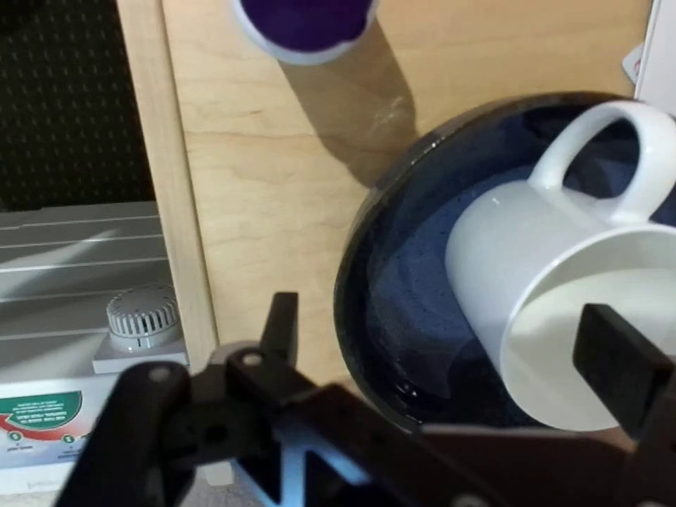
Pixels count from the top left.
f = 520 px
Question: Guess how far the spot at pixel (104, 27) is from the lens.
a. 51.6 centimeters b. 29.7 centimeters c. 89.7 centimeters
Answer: c

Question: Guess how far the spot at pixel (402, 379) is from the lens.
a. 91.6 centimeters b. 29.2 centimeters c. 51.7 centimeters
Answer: b

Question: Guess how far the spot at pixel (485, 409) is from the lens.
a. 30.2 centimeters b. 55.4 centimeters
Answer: a

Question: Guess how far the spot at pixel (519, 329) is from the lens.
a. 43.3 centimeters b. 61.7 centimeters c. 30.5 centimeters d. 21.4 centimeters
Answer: d

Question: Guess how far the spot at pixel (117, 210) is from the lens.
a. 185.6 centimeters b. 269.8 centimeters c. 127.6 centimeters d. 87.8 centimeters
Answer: d

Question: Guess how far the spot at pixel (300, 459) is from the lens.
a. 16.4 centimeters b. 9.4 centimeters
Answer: b

